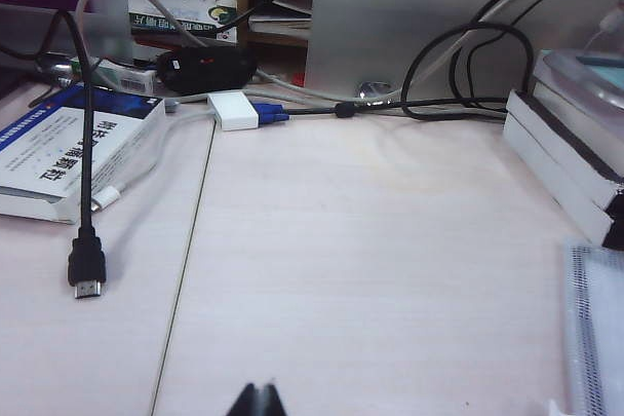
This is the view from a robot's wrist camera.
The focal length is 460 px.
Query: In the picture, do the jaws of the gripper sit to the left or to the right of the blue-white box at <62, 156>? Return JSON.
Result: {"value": "right"}
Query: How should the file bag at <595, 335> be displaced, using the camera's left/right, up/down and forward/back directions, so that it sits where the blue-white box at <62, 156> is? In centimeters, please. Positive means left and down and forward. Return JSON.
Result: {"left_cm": 36.8, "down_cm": -12.0, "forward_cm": 5.7}
